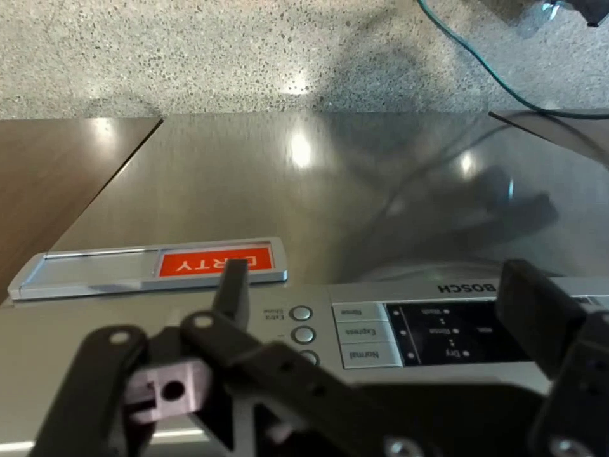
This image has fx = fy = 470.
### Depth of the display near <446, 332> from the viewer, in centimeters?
about 24.9 centimetres

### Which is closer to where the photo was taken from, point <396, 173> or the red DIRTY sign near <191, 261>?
the red DIRTY sign near <191, 261>

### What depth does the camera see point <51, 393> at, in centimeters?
about 21.3 centimetres

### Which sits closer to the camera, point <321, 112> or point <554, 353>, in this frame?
point <554, 353>

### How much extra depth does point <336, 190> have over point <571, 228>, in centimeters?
about 6.7 centimetres

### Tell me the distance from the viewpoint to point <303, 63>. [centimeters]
about 89.4 centimetres

